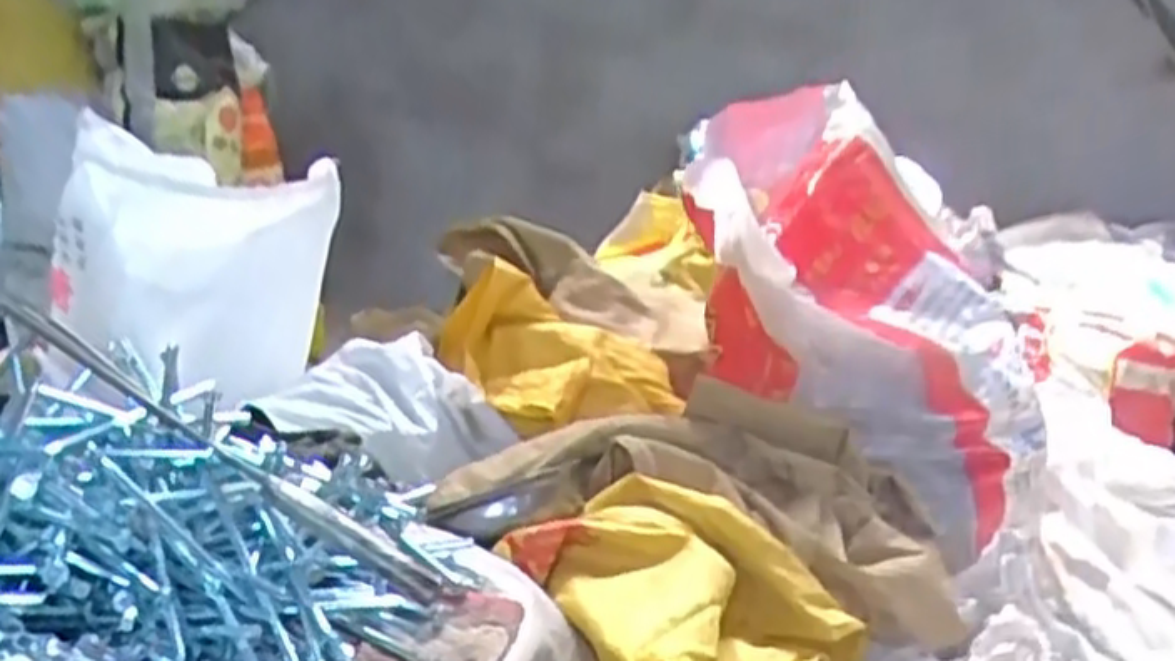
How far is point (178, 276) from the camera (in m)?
1.177
